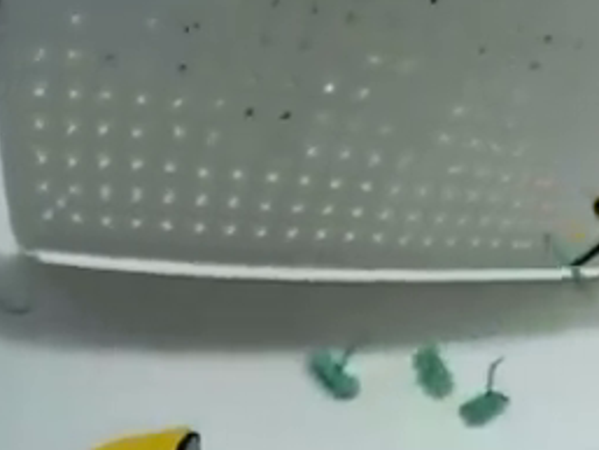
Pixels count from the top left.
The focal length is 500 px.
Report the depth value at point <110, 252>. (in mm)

about 401 mm

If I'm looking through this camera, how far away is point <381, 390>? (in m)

about 0.364 m

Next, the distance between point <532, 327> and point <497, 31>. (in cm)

about 28.9 cm

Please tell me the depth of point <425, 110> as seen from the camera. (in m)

about 0.356 m

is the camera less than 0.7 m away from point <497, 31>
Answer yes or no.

yes

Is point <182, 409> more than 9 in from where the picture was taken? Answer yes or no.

yes

